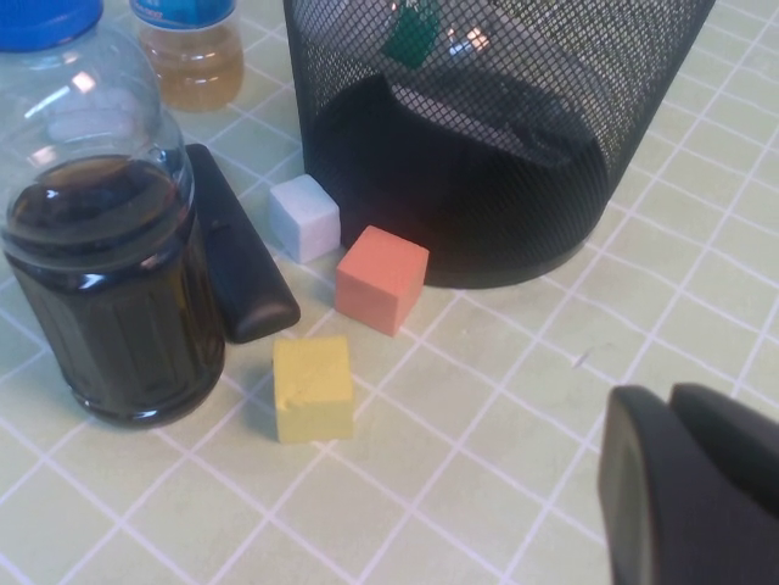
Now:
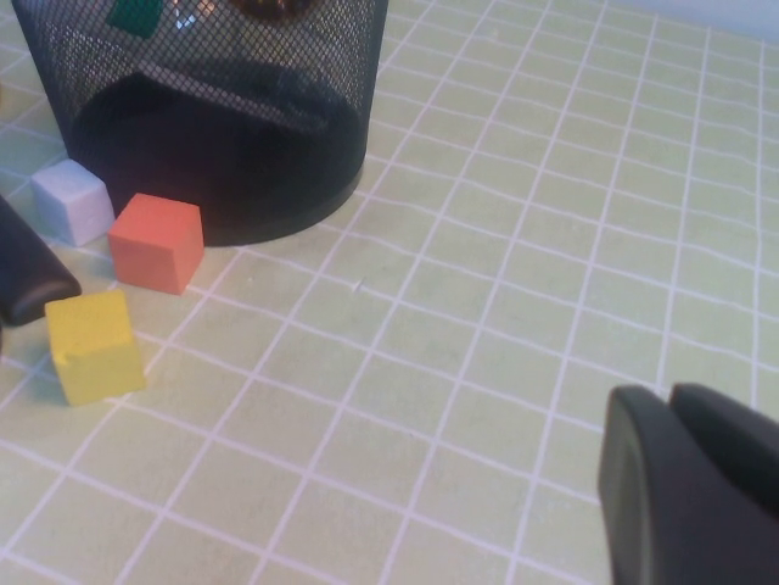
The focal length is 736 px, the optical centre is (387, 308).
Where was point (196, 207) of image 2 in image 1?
[426, 251]
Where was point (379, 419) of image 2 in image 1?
[586, 530]
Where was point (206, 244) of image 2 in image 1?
[424, 283]
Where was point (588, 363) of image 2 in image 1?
out of view
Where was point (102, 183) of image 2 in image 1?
[336, 207]
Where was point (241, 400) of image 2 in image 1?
[443, 473]
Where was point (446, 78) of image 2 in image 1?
[703, 115]
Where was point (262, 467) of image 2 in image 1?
[457, 558]
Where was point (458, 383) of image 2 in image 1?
hidden
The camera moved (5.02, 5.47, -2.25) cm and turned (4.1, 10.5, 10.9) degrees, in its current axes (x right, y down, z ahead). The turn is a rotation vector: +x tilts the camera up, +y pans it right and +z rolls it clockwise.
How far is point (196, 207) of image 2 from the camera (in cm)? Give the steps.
In image 1: (426, 251)
Lens distortion: small
With the camera's turn undone = (426, 251) rotated by (-4.1, -10.5, -10.9) degrees = (285, 310)
Shift in y = 310 − 207 = 103 px
Pixels from centre = 310 − 308 = 2 px
Depth = (focal length × move down − pixels from centre × move ahead) ÷ shift = (736 × 5.47 − 2 × (-2.25)) ÷ 103 = (4025.92 − (-4.5)) ÷ 103 = 4030.42 ÷ 103 = 39.1 cm
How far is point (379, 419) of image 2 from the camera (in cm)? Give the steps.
In image 1: (586, 530)
Lens distortion: small
With the camera's turn undone = (586, 530) rotated by (-4.1, -10.5, -10.9) degrees = (492, 550)
Shift in y = 550 − 419 = 131 px
Pixels from centre = 550 − 308 = 242 px
Depth = (focal length × move down − pixels from centre × move ahead) ÷ shift = (736 × 5.47 − 242 × (-2.25)) ÷ 131 = (4025.92 − (-544.5)) ÷ 131 = 4570.42 ÷ 131 = 34.9 cm
